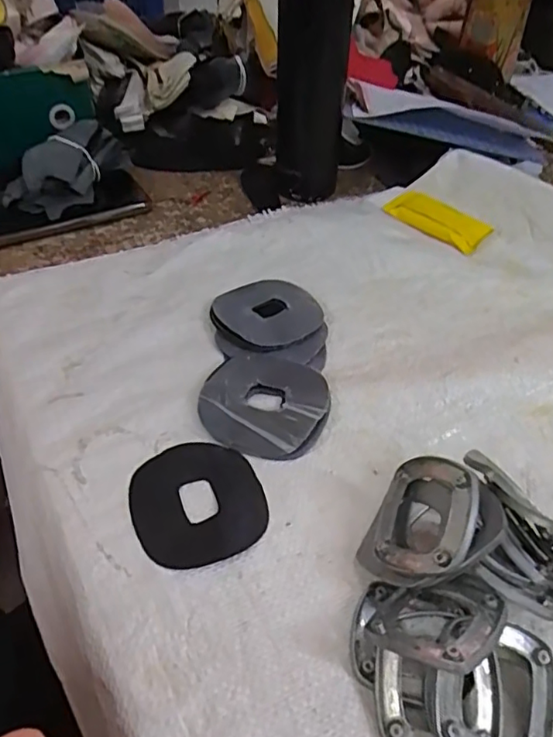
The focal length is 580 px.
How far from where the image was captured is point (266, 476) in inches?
14.32

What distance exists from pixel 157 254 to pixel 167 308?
78mm

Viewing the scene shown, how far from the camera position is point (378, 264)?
521 millimetres

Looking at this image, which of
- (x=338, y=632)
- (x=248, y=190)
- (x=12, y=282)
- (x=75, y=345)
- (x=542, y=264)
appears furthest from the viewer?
(x=248, y=190)

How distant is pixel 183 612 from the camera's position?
0.299m

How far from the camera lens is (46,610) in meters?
0.331

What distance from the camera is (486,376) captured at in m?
0.415

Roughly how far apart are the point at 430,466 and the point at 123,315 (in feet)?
0.885

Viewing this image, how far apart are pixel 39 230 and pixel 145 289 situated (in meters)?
0.122

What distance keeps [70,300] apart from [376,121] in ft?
1.162

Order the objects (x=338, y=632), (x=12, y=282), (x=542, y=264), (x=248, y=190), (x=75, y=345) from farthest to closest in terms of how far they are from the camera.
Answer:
(x=248, y=190) → (x=542, y=264) → (x=12, y=282) → (x=75, y=345) → (x=338, y=632)

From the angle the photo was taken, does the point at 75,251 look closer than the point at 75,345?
No

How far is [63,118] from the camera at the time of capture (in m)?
0.628

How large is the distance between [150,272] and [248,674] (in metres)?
0.338

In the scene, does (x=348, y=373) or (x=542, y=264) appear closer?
(x=348, y=373)

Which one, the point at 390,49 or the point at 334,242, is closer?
the point at 334,242

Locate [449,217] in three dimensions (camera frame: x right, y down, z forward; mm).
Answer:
(170, -148, 566)

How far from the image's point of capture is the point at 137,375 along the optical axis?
416 millimetres

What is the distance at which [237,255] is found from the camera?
0.526m

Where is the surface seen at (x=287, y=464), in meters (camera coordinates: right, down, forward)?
(0.007, 0.061, 0.371)

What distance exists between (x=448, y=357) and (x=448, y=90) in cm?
46.8

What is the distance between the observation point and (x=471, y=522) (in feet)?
0.919

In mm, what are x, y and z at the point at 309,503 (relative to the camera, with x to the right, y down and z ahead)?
(20, 83, 353)
